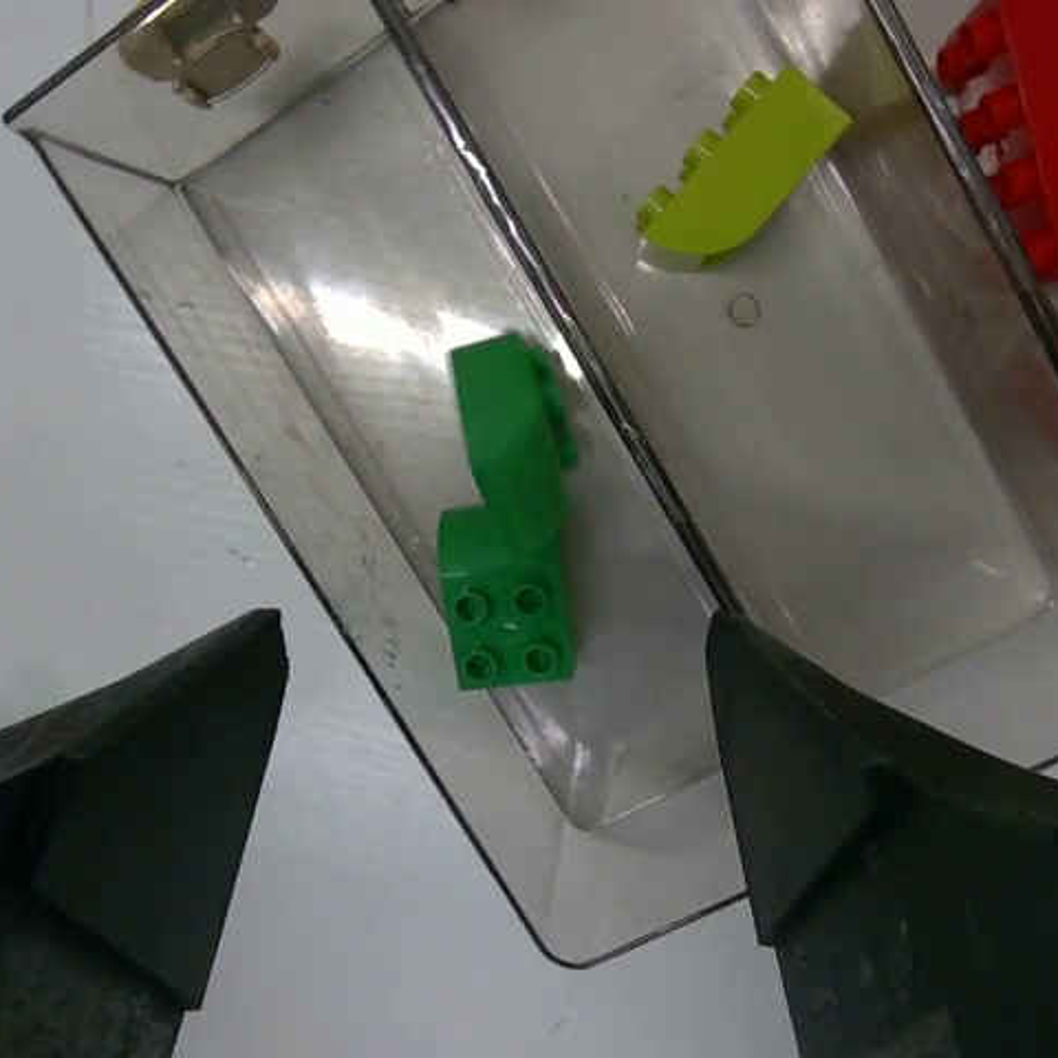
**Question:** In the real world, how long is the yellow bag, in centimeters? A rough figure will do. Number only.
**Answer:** no yellow bag in this image

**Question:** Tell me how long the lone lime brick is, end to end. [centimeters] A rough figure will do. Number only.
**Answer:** 5

